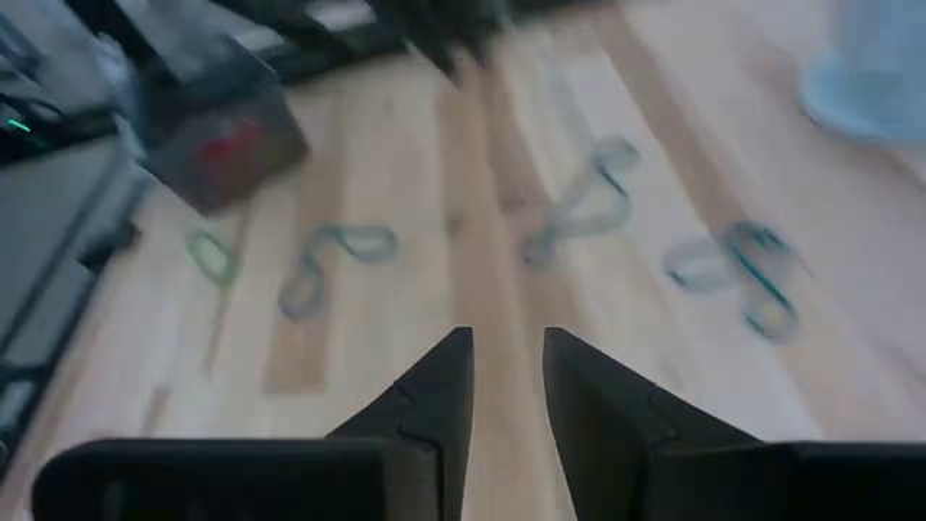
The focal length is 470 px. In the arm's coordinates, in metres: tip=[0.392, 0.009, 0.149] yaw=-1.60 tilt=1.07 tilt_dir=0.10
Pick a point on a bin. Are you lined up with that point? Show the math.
Bin: at (217, 138)
Where the gripper would land if lowered vertically: (556, 505)
Error right in the image ≈ -0.248 m
Error up in the image ≈ 0.278 m
Image right, in the arm's axes = (cos(yaw), sin(yaw)) = (cos(-1.60), sin(-1.60)) = (-0.029, -1.000)
Image up, in the arm's axes = (-sin(yaw), cos(yaw)) = (1.000, -0.029)
Move = error right * image right + error up * image up = -0.248 * (-0.029, -1.000) + 0.278 * (1.000, -0.029) = (0.285, 0.240) m
Goal = tip + move = (0.392, 0.009) + (0.285, 0.240) = (0.677, 0.249) m
Length of the move = sqrt(0.285^2 + 0.240^2) = 0.373 m
Lined up (within 0.02 m)? 0.373 >= 0.02, so no
